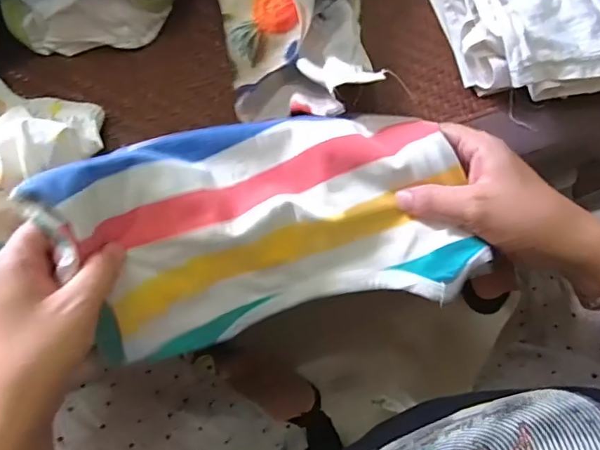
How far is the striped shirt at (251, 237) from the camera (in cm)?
34.9
